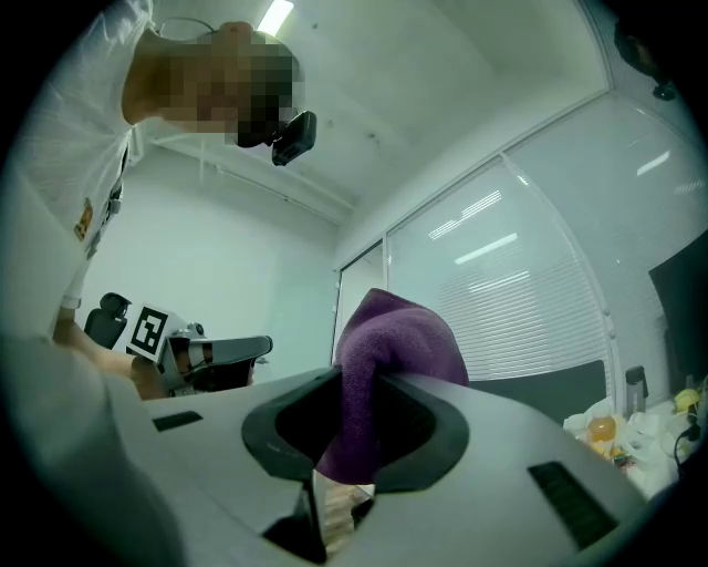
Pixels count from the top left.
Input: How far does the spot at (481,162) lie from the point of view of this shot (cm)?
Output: The z-distance from the camera to the spot at (481,162) is 94.3 centimeters.
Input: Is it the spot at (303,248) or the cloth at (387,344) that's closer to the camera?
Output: Measured from the camera, the closer of the spot at (303,248) and the cloth at (387,344) is the cloth at (387,344).
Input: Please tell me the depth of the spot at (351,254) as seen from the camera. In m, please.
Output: From the lens, the spot at (351,254) is about 2.199 meters away.
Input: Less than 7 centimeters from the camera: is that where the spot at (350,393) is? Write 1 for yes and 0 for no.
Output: 0
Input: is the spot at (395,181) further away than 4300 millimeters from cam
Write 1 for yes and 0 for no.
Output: 0
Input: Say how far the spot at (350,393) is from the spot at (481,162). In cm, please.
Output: Measured in 3D, the distance from the spot at (350,393) to the spot at (481,162) is 164.1 centimeters.
